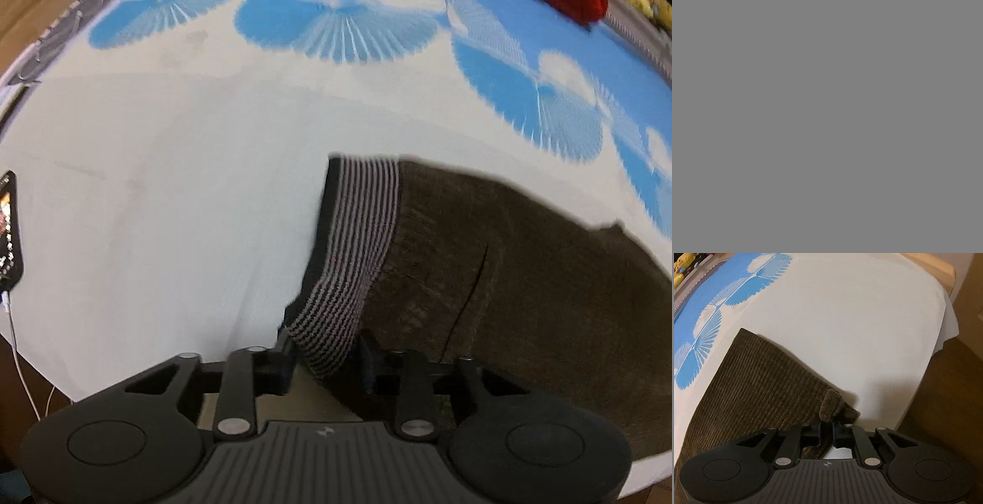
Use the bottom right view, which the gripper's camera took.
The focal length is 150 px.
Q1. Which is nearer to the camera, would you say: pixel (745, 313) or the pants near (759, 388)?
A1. pants near (759, 388)

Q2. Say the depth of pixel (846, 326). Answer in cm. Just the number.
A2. 21.5

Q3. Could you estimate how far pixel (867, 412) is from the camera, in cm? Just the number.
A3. 17.0

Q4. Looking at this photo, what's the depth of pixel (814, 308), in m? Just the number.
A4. 0.241

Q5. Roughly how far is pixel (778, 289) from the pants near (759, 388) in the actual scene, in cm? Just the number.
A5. 23.9

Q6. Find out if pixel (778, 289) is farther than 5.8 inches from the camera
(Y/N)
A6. Y

